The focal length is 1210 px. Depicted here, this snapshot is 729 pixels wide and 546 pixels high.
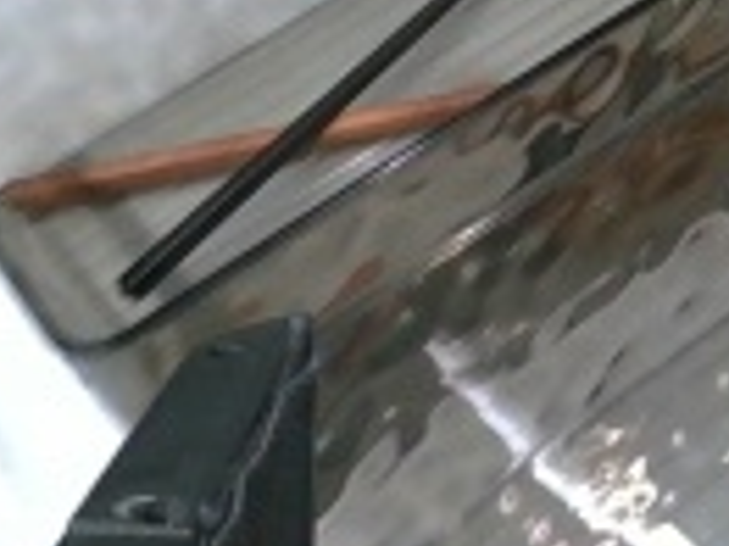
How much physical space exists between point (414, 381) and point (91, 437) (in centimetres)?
10.6

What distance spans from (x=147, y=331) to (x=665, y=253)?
0.350 feet

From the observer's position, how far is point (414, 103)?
1.106 ft

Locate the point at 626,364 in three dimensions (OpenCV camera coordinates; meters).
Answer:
(0.059, 0.021, 0.267)

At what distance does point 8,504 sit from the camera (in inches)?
11.45

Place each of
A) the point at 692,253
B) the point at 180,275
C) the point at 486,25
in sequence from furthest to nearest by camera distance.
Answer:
the point at 486,25, the point at 180,275, the point at 692,253

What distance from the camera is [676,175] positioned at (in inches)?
9.20

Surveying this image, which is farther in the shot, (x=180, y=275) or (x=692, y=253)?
(x=180, y=275)

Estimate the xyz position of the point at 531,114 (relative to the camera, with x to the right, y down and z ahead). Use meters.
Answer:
(0.033, -0.031, 0.235)

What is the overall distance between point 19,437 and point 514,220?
150 millimetres

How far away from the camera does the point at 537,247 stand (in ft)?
0.731

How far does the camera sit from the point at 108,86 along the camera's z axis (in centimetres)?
36.4

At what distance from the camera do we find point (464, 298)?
21.9cm

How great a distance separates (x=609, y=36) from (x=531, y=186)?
0.042 m

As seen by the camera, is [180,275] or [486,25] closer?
[180,275]

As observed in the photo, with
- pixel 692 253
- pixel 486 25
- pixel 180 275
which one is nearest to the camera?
pixel 692 253

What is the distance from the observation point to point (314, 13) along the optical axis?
0.385 m

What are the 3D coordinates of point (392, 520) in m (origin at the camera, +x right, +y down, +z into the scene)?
(0.006, 0.051, 0.250)

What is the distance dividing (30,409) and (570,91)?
0.519 feet

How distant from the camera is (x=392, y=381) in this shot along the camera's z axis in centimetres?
22.1

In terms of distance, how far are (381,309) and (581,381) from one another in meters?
0.071

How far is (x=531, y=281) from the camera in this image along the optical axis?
22.8 cm
